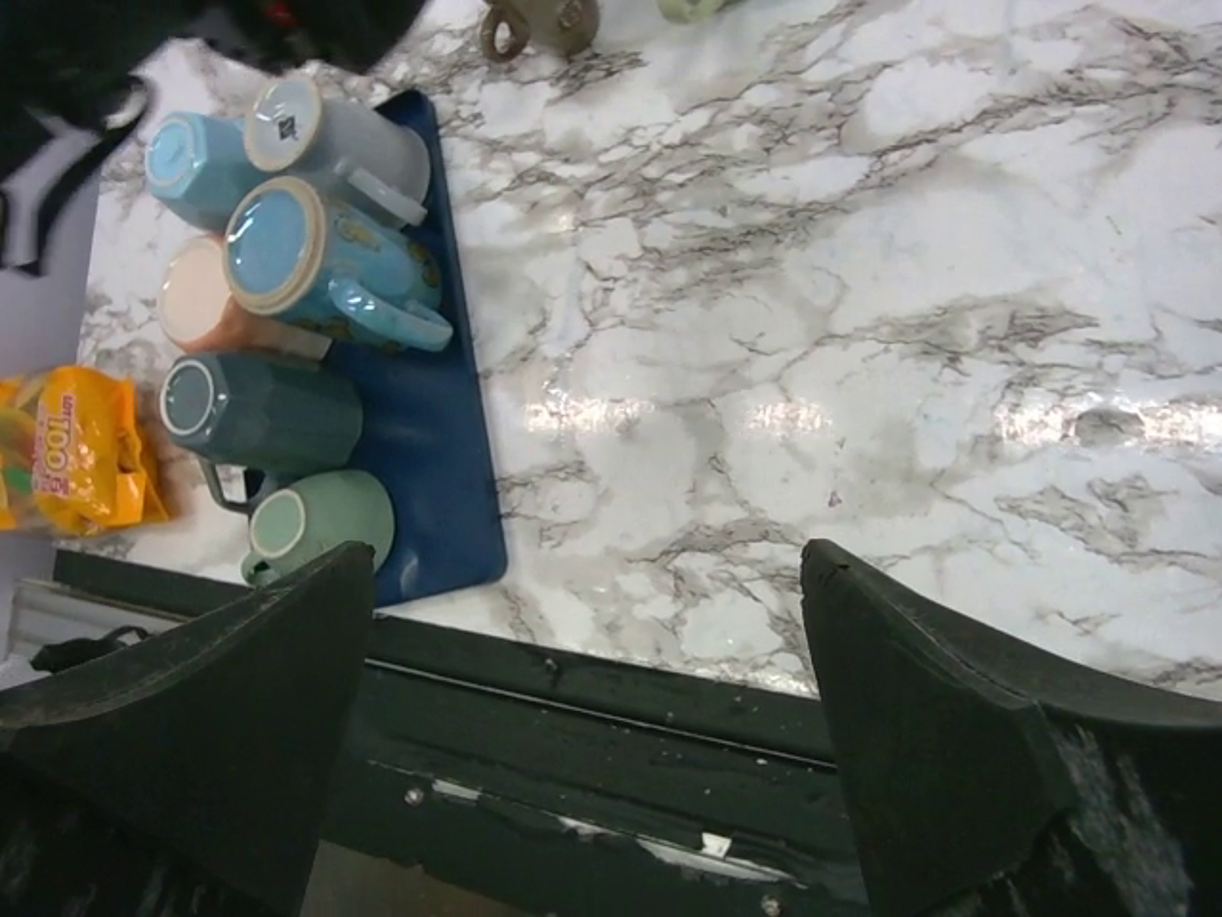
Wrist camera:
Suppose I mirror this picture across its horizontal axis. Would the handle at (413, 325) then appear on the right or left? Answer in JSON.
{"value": "left"}

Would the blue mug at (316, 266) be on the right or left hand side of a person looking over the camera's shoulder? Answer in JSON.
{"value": "left"}

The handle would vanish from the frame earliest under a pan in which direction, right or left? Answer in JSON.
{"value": "right"}

